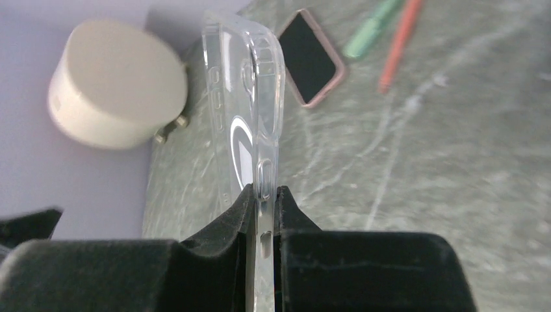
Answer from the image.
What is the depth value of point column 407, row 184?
Roughly 11.2 in.
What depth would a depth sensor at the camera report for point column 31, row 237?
It's about 13.3 in away.
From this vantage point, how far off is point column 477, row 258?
Somewhere near 9.2 in.
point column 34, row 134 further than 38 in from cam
No
